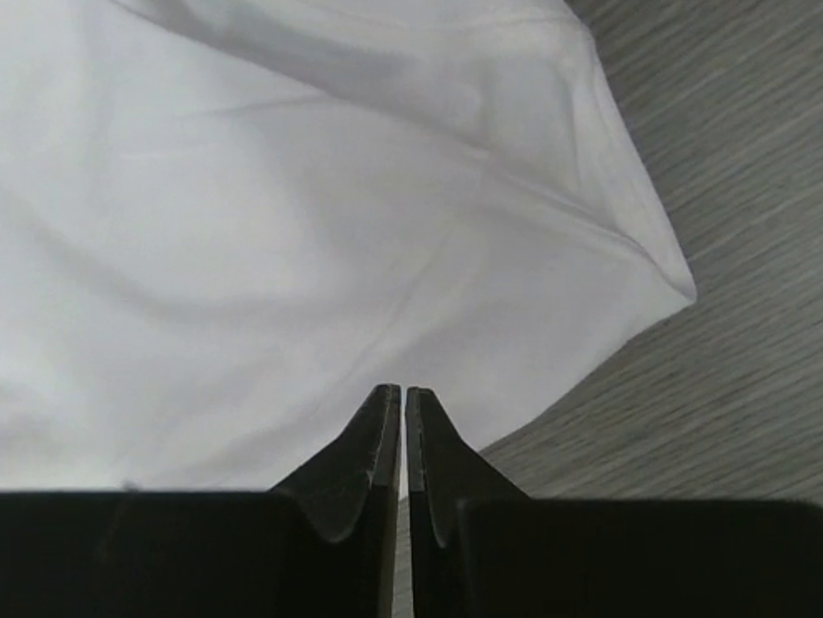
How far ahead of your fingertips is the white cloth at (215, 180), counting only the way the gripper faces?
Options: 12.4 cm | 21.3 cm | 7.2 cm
7.2 cm

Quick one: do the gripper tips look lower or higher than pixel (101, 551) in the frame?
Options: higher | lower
higher

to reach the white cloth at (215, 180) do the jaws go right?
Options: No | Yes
No

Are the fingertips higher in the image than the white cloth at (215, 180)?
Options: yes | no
no

